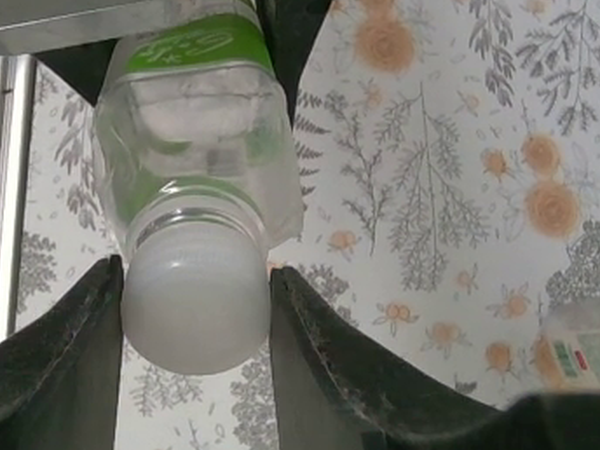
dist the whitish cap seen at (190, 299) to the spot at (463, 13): 18.5 inches
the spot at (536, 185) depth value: 21.0 inches
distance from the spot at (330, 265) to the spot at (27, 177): 8.6 inches
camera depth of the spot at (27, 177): 17.6 inches
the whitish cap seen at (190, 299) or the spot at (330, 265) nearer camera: the whitish cap seen at (190, 299)
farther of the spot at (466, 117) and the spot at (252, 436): the spot at (466, 117)
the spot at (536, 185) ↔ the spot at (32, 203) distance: 14.4 inches
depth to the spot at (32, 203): 17.5 inches
